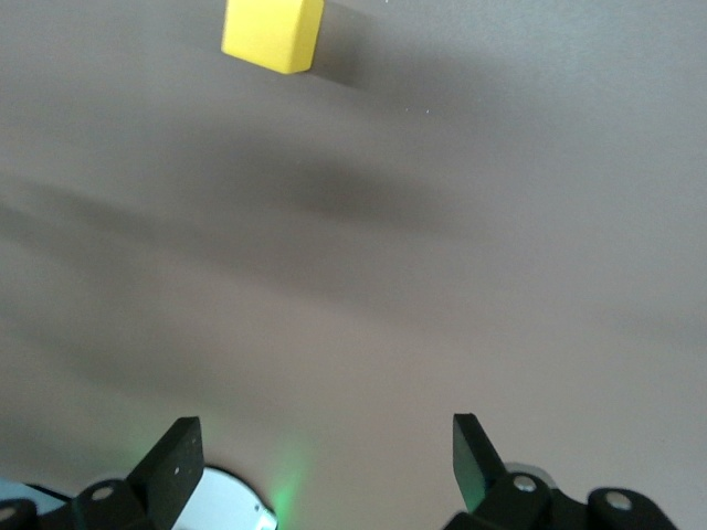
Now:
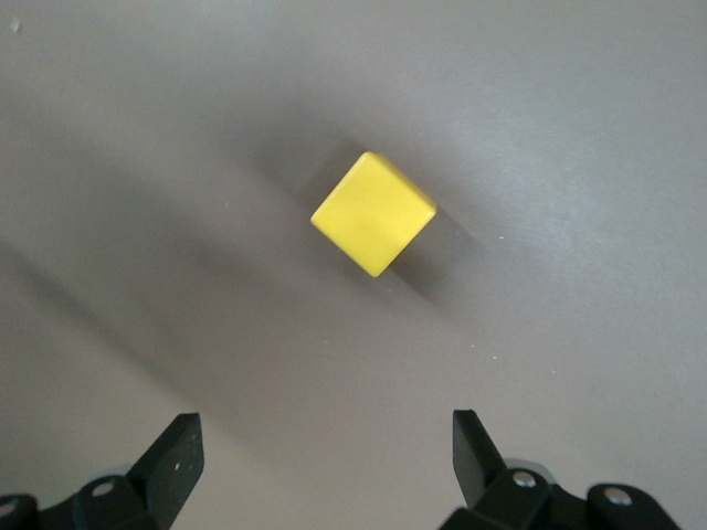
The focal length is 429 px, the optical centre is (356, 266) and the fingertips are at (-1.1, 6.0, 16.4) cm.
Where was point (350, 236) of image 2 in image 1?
[256, 48]
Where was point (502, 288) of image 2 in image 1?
[409, 48]
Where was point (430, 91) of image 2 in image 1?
out of view
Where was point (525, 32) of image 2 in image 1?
out of view
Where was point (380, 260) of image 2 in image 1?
[286, 57]
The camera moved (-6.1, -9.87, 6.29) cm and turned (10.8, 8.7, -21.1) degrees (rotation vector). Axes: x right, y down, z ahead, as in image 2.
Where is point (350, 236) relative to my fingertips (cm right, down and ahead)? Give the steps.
Same point in image 1: (256, 48)
Lens distortion: small
Corrected for the turn = (256, 48) rotated by (-10.8, -8.7, 21.1) degrees = (265, 104)
Shift in y = 104 − 236 = -132 px
Pixels from centre = 104 − 266 = -162 px
Depth = (focal length × move down − pixels from centre × move ahead) ÷ shift = (429 × (-9.87) − (-162) × 6.29) ÷ (-132) = (-4234.23 − (-1018.98)) ÷ (-132) = -3215.25 ÷ (-132) = 24.4 cm
Right of the camera = (x − centre x) × depth ÷ focal length = (350 − 356) × 24.4 ÷ 429 = -0.3 cm
Down from the camera = (y − centre y) × depth ÷ focal length = (236 − 266) × 24.4 ÷ 429 = -1.7 cm
Offset = (right, down, depth) − fingertips = (-0.3, -1.7, 24.4) − (-1.1, 6.0, 16.4) = (0.8, -7.7, 8.0) cm
Would closing now pinch that exact spot? no
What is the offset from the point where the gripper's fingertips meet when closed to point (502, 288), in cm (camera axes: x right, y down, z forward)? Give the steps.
Same point in image 1: (409, 48)
Lens distortion: small
Corrected for the turn = (409, 48) rotated by (-10.8, -8.7, 21.1) degrees = (398, 162)
Shift in y = 162 − 288 = -126 px
Pixels from centre = 162 − 266 = -104 px
Depth = (focal length × move down − pixels from centre × move ahead) ÷ shift = (429 × (-9.87) − (-104) × 6.29) ÷ (-126) = (-4234.23 − (-654.16)) ÷ (-126) = -3580.07 ÷ (-126) = 28.4 cm
Right of the camera = (x − centre x) × depth ÷ focal length = (502 − 356) × 28.4 ÷ 429 = 9.7 cm
Down from the camera = (y − centre y) × depth ÷ focal length = (288 − 266) × 28.4 ÷ 429 = 1.5 cm
Offset = (right, down, depth) − fingertips = (9.7, 1.5, 28.4) − (-1.1, 6.0, 16.4) = (10.8, -4.5, 12.0) cm
Would closing now pinch that exact spot? no
